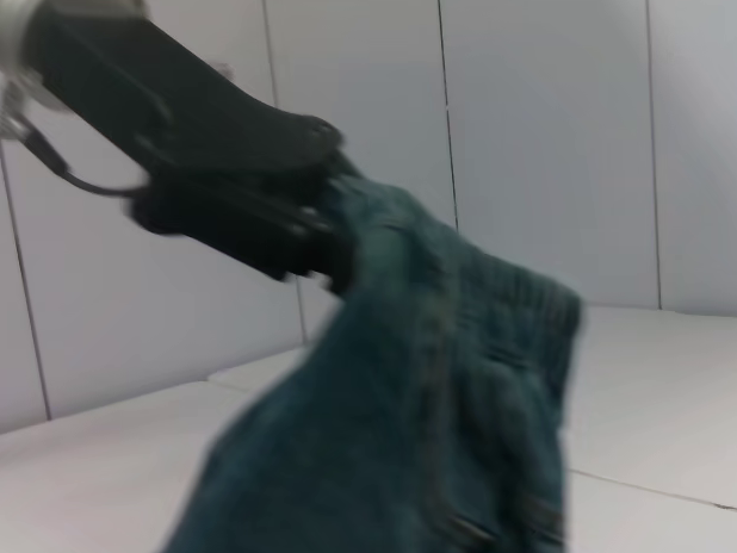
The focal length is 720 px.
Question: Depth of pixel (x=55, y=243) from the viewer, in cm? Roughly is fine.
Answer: About 82cm.

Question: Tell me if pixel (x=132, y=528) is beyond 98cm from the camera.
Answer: No.

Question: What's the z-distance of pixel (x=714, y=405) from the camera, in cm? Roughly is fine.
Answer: About 67cm.

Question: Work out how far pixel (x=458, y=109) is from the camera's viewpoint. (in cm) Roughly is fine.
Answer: About 121cm.

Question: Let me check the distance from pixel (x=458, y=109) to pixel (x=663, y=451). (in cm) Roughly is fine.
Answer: About 77cm.

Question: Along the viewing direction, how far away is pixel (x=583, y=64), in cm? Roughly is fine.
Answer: About 108cm.

